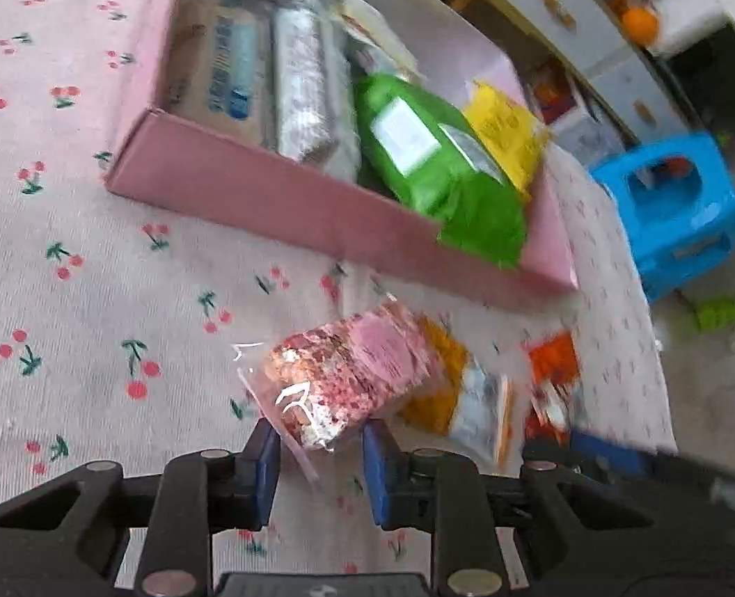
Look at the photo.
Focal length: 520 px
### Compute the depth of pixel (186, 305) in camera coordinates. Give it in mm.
161 mm

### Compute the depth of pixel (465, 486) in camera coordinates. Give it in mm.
90 mm

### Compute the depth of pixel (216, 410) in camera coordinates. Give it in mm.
157 mm

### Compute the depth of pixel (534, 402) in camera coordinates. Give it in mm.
265 mm

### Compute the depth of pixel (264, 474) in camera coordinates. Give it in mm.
107 mm

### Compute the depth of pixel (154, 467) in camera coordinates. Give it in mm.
137 mm

